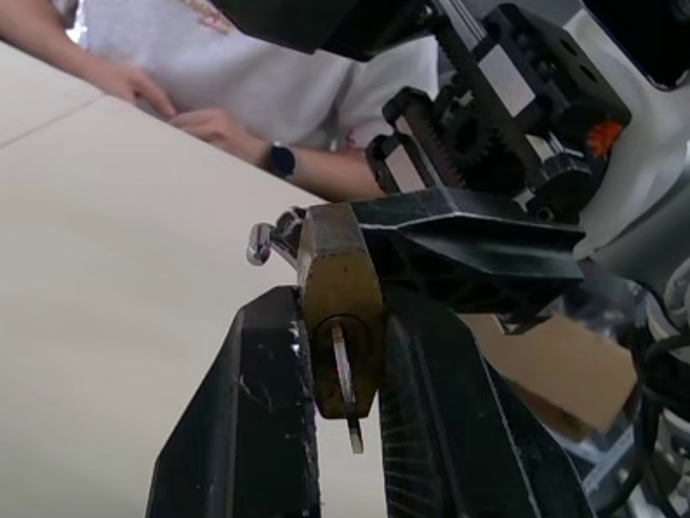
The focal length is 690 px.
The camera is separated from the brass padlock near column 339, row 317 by 92 mm.
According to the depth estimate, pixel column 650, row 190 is 200 mm from the camera.
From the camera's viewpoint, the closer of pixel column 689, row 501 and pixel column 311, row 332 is pixel column 311, row 332.
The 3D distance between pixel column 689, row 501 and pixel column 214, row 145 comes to 577 mm.
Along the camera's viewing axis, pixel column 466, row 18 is 175 mm out.
